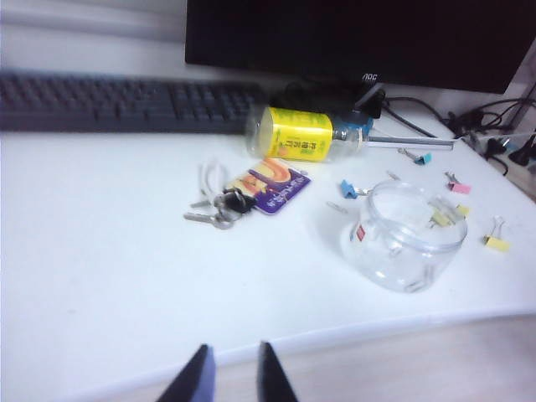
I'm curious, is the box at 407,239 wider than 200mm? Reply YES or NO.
NO
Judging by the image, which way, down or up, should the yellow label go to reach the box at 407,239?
Down
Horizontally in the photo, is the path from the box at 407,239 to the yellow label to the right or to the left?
Left
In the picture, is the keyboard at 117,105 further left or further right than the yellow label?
Left
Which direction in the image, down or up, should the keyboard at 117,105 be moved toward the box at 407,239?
Down
